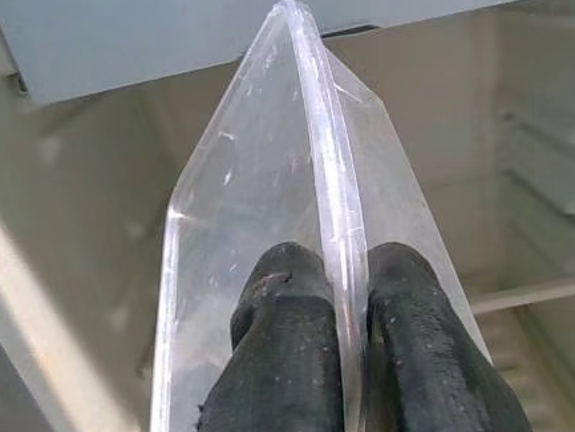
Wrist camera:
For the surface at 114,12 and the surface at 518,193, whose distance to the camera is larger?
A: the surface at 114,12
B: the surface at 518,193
B

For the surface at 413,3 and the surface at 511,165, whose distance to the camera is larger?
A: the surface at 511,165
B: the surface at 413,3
A

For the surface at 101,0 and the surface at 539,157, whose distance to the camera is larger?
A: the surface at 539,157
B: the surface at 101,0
A

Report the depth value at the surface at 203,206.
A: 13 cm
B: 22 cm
B

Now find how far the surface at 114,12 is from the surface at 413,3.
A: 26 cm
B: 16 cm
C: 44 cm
B

